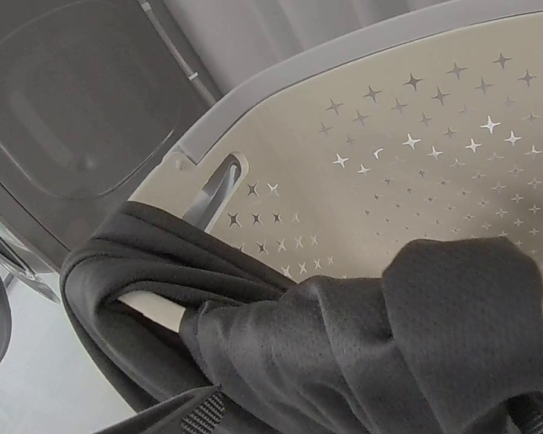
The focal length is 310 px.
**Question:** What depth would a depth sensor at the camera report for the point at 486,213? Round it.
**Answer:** 30 cm

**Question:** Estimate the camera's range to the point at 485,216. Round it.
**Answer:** 30 cm

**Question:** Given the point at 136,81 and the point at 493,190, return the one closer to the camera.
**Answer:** the point at 493,190

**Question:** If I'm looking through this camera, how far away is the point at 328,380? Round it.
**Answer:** 8 cm

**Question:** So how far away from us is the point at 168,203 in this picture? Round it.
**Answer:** 23 cm

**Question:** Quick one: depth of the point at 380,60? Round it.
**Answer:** 24 cm

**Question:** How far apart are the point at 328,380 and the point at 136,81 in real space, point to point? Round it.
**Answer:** 52 cm

